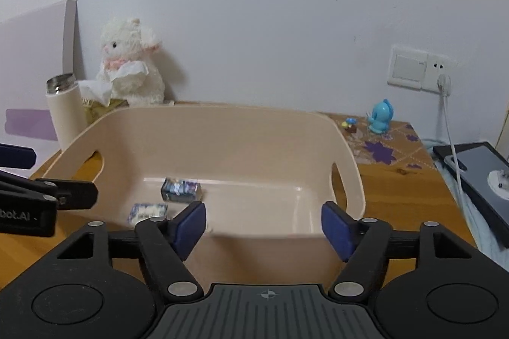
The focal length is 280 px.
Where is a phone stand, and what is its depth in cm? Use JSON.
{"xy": [503, 182], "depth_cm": 45.5}
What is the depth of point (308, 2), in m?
0.52
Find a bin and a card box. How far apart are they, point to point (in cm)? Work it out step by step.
Bin: pixel (269, 247), depth ~ 18.4 cm
Card box: pixel (182, 189), depth ~ 35.2 cm
Offset in the image plane ~ 11.2 cm
Depth offset = 35.2 - 18.4 = 16.8 cm
Total distance = sqrt(offset in the image plane**2 + depth offset**2) = sqrt(11.2**2 + 16.8**2) = 20.2 cm
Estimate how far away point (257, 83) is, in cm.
62.7
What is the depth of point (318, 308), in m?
0.05
